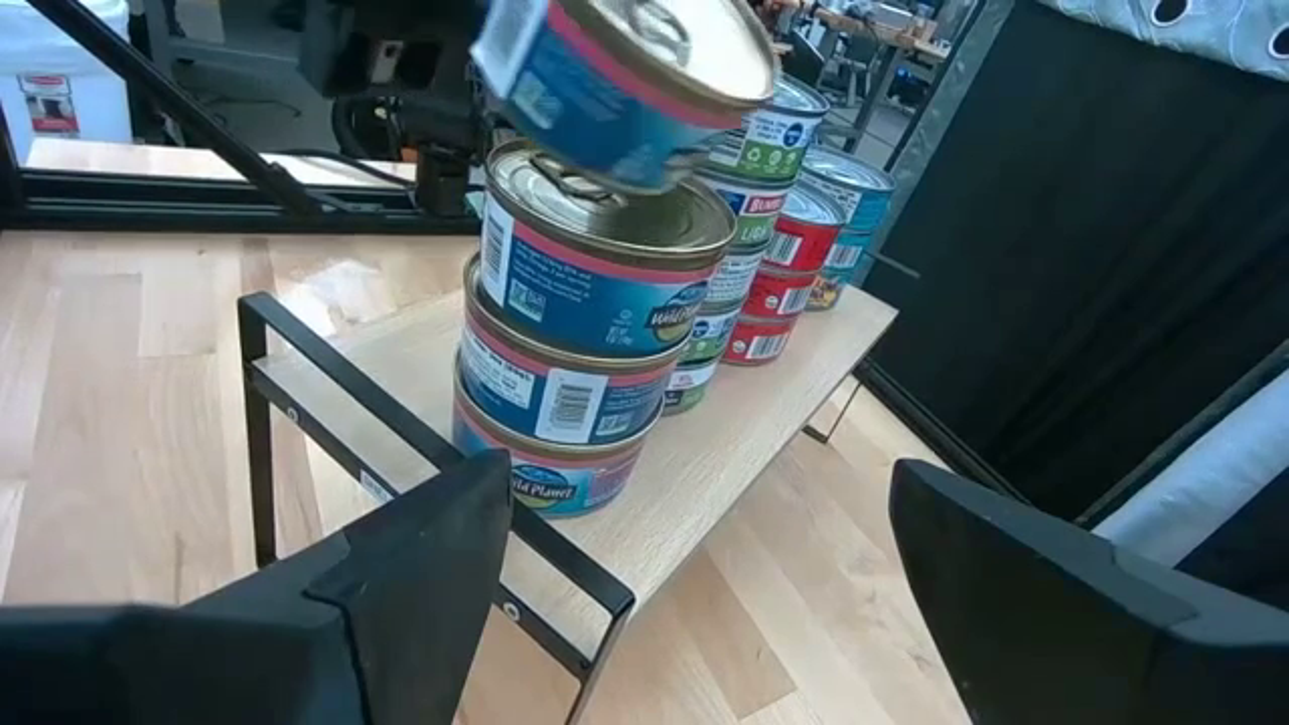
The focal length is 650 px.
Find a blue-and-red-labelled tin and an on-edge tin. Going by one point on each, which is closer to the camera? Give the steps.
Blue-and-red-labelled tin: at (629, 77), depth ≈ 14.9 cm
On-edge tin: at (560, 395), depth ≈ 21.7 cm
Comparison: 14.9 < 21.7
Answer: blue-and-red-labelled tin
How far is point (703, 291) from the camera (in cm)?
21.6
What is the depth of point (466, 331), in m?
0.23
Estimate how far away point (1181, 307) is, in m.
1.19
